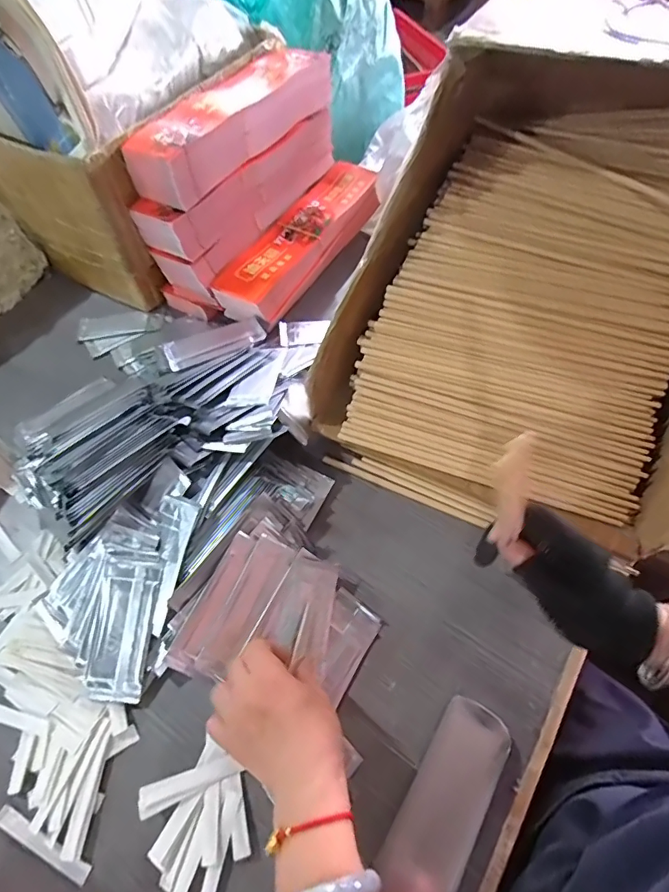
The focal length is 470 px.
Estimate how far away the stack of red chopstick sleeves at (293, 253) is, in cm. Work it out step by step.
Edges: (227, 317), (373, 172)
True size ≈ 30.9 cm
Size in pixels = √((373 − 227)² + (317 − 172)²) = 206 px
Distance = focal length × true size / size in pixels = 470 × 30.9 / 206 = 70.5 cm
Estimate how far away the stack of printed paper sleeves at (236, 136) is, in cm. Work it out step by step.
Edges: (137, 192), (327, 54)
True size ≈ 30.6 cm
Size in pixels = √((327 − 137)² + (192 − 54)²) = 235 px
Distance = focal length × true size / size in pixels = 470 × 30.6 / 235 = 61.2 cm
